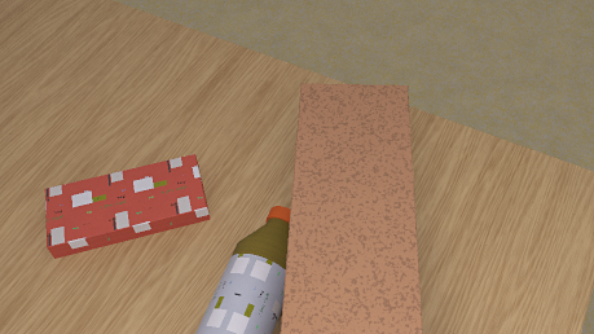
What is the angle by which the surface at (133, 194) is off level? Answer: roughly 0°
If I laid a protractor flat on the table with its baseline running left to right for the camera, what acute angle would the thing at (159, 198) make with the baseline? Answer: roughly 15°
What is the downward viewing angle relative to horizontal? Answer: roughly 53°
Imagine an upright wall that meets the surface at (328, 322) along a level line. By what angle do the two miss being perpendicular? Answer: roughly 0°
